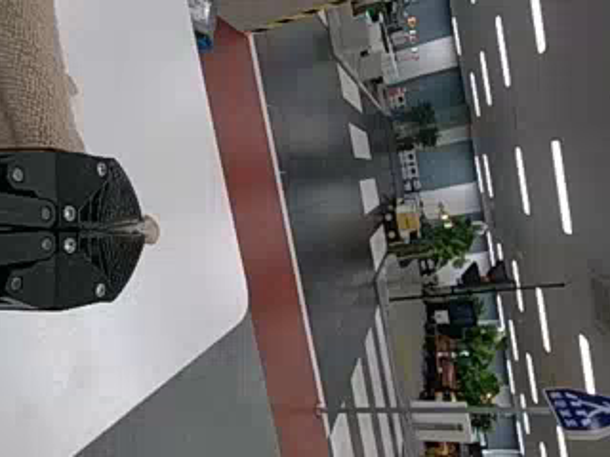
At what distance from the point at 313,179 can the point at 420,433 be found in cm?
498.8

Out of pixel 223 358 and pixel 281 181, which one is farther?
pixel 281 181

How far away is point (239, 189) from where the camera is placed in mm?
2471

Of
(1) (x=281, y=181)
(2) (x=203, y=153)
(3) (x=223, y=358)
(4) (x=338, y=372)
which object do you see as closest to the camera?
(2) (x=203, y=153)

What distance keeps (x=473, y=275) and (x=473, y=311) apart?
7355 mm

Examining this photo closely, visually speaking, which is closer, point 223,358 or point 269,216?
point 223,358

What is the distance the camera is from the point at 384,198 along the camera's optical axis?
9662mm

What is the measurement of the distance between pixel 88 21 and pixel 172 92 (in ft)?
0.390

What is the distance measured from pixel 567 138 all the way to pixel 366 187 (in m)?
3.105

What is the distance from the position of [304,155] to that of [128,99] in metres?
3.611

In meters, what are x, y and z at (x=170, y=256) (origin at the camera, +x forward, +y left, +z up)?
(0.417, 0.138, -0.028)

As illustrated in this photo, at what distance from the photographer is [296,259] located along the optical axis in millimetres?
3270

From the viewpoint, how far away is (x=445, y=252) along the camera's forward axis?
8.779 metres

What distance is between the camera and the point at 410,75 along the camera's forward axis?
46.517ft

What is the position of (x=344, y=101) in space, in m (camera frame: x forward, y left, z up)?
(6.738, -0.621, 2.056)

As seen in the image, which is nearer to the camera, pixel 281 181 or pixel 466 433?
pixel 281 181

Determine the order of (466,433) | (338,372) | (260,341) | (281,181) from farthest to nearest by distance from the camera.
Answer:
(466,433), (338,372), (281,181), (260,341)

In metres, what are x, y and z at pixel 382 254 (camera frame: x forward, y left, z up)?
(7.927, -1.442, -0.484)

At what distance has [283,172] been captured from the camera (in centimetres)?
329.3

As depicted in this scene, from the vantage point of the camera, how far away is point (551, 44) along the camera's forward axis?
522.0 cm

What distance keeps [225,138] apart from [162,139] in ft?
6.713

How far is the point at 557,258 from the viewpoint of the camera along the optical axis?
6.607 metres

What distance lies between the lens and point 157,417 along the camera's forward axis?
148.5 centimetres
